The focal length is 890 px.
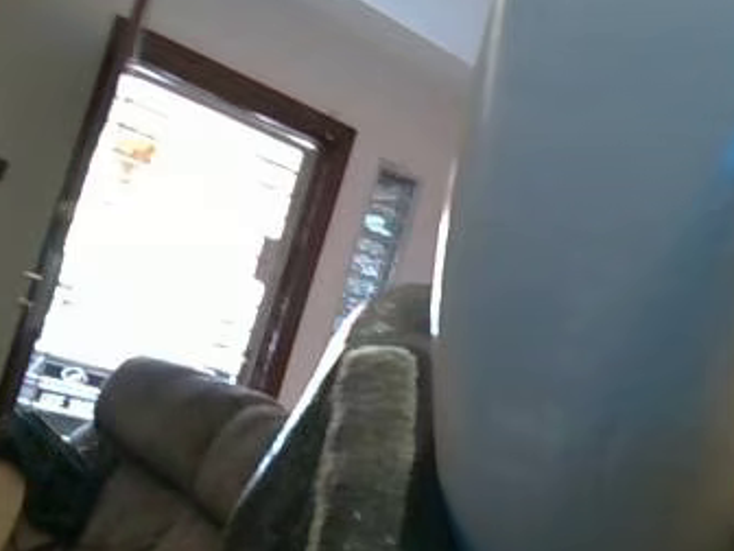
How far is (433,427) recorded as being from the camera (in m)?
0.063

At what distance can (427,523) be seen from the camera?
0.057m

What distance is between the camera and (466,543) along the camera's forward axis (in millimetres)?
58

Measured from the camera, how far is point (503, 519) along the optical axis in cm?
5.9

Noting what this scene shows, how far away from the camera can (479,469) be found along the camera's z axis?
2.35 inches
